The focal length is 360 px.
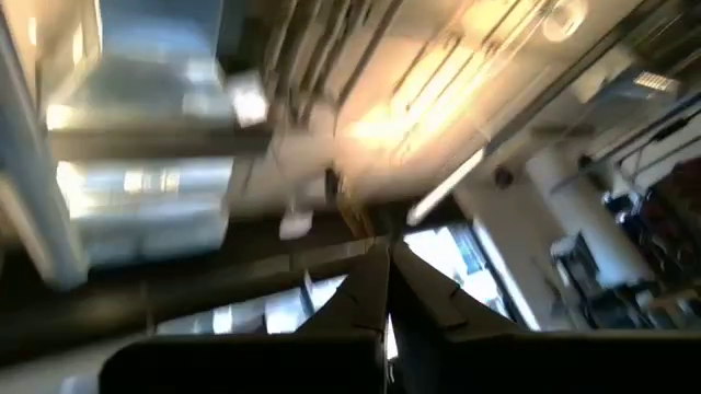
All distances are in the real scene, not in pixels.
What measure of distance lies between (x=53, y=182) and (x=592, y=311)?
3638mm

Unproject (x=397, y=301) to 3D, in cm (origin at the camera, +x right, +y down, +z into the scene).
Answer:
(1.0, 2.5, 8.5)

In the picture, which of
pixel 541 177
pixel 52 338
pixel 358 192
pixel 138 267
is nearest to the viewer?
pixel 52 338

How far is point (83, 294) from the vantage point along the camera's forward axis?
2138 mm

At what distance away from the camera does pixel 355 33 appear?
5.628ft

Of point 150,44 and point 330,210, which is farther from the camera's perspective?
point 330,210

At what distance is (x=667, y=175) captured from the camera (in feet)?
9.907

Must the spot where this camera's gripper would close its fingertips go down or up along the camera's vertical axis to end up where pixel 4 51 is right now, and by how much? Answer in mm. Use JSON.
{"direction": "up", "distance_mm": 409}

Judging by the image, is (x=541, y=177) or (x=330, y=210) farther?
(x=541, y=177)

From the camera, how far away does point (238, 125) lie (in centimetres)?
159.7

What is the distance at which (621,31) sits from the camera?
94.66 inches

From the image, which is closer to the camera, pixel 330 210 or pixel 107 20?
pixel 107 20

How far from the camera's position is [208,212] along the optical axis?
2132 millimetres

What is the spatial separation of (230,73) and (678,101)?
11.263ft

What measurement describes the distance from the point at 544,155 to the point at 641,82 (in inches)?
43.65

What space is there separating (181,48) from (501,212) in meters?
3.755

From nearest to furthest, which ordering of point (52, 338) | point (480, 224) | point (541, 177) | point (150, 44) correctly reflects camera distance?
point (150, 44)
point (52, 338)
point (541, 177)
point (480, 224)

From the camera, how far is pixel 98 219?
1.828 meters

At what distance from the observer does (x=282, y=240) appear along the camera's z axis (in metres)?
2.881

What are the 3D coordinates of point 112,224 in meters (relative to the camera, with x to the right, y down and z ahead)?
(-1.311, 0.151, 1.895)

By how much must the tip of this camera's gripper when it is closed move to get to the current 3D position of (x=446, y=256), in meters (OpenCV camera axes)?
(0.984, 0.639, 3.790)

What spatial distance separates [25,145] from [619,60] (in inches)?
135.43

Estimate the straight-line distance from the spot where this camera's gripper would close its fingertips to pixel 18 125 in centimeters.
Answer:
149.3

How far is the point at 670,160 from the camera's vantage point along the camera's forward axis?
3.015m

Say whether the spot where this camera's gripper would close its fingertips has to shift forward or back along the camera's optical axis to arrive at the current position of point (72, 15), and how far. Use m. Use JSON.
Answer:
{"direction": "forward", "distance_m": 1.064}

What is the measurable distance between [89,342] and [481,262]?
11.769 ft

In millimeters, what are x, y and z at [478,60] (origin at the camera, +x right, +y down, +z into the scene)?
(759, -845, 2194)
